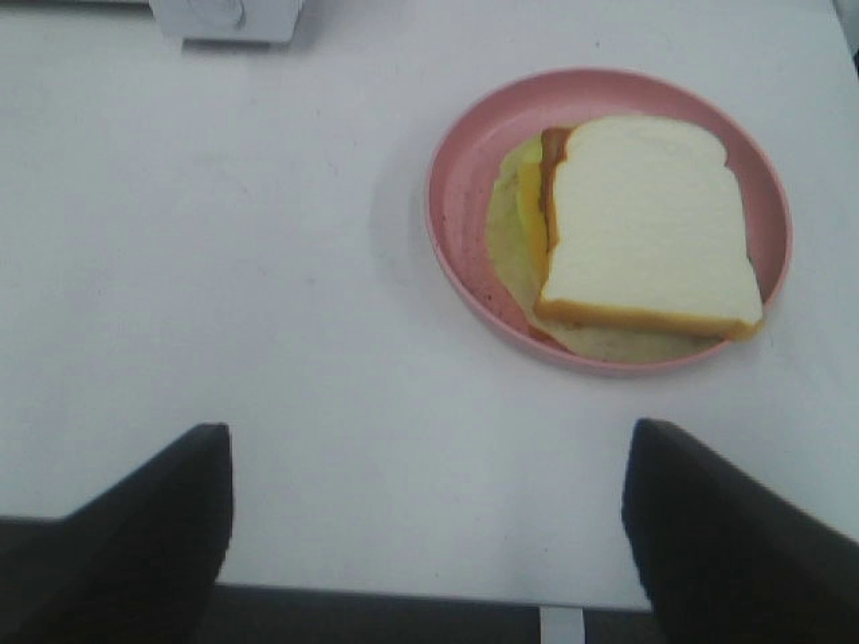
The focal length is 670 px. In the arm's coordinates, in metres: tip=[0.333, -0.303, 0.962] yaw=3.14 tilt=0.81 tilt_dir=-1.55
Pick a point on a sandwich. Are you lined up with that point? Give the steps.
Sandwich: pixel (643, 228)
Going straight down, the gripper lands at: (427, 562)
Offset right in the image ≈ 0.116 m
Offset up in the image ≈ 0.162 m
Image right, in the arm's axes = (cos(yaw), sin(yaw)) = (cos(3.14), sin(3.14)) = (-1.000, 0.002)
Image up, in the arm's axes = (-sin(yaw), cos(yaw)) = (-0.002, -1.000)
Move = offset right × image right + offset up × image up = 0.116 × (-1.000, 0.002) + 0.162 × (-0.002, -1.000) = (-0.116, -0.162) m
New position = tip + move = (0.333, -0.303) + (-0.116, -0.162) = (0.217, -0.465) m
Distance to move = √((-0.116)² + (-0.162)²) = 0.199 m
Lined up (within 0.02 m)? 0.199 ≥ 0.02, so no
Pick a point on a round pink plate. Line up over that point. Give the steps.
Round pink plate: pixel (462, 187)
Going straight down, the gripper lands at: (427, 562)
Offset right in the image ≈ 0.024 m
Offset up in the image ≈ 0.223 m
Image right, in the arm's axes = (cos(yaw), sin(yaw)) = (cos(3.14), sin(3.14)) = (-1.000, 0.002)
Image up, in the arm's axes = (-sin(yaw), cos(yaw)) = (-0.002, -1.000)
Move = offset right × image right + offset up × image up = 0.024 × (-1.000, 0.002) + 0.223 × (-0.002, -1.000) = (-0.024, -0.223) m
New position = tip + move = (0.333, -0.303) + (-0.024, -0.223) = (0.309, -0.526) m
Distance to move = √((-0.024)² + (-0.223)²) = 0.224 m
Lined up to begin with (within 0.02 m)? 0.224 ≥ 0.02, so no
